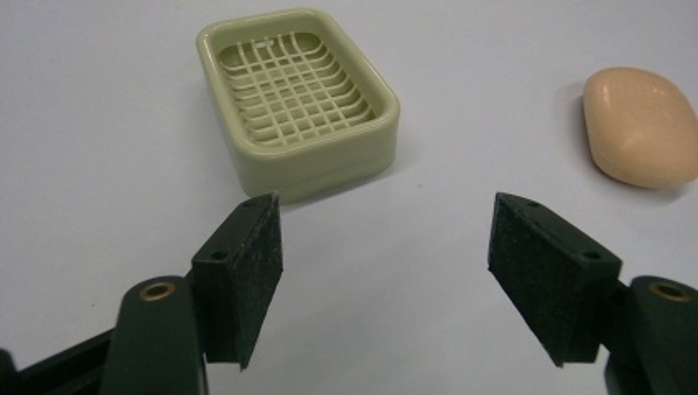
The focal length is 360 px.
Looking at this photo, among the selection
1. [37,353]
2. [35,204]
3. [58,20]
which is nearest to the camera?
[37,353]

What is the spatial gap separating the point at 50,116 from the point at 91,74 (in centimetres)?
4.1

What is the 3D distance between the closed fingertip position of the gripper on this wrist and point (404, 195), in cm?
7.4

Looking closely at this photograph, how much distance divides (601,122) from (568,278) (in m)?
0.170

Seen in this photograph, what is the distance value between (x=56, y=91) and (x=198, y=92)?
0.087m

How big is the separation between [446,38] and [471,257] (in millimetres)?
187

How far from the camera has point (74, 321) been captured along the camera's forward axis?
0.461 ft

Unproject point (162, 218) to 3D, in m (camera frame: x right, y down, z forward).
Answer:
(-0.089, 0.010, 0.170)

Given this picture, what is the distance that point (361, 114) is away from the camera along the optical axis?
19.3 cm

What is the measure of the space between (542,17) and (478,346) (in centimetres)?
28.8

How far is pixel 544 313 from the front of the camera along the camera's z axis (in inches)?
3.09

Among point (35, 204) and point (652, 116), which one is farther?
point (652, 116)

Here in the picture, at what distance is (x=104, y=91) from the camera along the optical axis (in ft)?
0.732

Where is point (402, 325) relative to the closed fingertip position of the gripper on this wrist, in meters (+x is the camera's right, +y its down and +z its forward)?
(0.012, 0.044, 0.031)

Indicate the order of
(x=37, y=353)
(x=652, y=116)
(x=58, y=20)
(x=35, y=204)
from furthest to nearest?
(x=58, y=20)
(x=652, y=116)
(x=35, y=204)
(x=37, y=353)

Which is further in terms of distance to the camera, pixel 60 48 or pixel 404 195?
pixel 60 48

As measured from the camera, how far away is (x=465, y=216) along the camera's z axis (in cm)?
17.8

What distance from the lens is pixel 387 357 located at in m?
0.137

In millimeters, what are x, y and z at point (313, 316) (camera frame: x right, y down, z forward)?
(-15, 48, 145)

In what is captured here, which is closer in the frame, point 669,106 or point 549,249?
point 549,249

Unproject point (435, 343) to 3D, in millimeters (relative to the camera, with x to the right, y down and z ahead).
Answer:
(34, 58, 141)

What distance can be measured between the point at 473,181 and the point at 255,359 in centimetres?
13.5

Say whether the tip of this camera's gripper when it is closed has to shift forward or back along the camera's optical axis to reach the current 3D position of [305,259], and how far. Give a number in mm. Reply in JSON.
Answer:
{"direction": "forward", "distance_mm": 47}

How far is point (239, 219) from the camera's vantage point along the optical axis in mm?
85

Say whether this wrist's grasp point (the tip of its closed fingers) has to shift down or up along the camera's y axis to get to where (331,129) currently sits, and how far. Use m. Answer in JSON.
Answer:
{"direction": "up", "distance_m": 0.043}

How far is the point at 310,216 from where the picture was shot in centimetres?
17.4

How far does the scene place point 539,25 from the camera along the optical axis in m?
0.292
